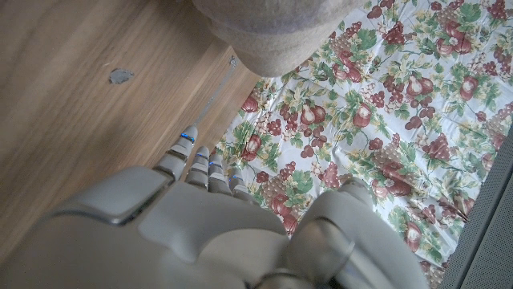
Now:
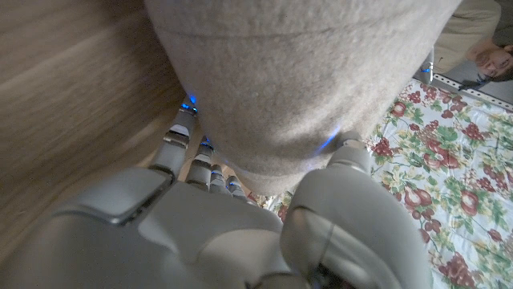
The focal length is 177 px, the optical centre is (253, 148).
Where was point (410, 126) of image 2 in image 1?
[432, 5]
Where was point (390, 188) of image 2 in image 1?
[395, 79]
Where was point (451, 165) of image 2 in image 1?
[463, 50]
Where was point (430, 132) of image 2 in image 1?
[451, 12]
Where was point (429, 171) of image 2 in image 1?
[438, 58]
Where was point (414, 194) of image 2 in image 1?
[417, 84]
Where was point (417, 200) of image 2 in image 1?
[419, 89]
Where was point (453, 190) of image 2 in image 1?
[456, 77]
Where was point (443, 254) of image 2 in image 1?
[430, 135]
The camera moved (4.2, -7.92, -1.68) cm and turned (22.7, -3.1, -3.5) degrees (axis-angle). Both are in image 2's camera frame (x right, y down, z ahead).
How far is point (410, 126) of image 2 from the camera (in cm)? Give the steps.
Match in image 1: (432, 5)
Lens distortion: small, but non-square pixels can throw off triangulation
Estimated depth ≈ 81.8 cm
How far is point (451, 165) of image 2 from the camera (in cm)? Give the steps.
Match in image 1: (463, 50)
Lens distortion: small, but non-square pixels can throw off triangulation
Estimated depth ≈ 72.0 cm
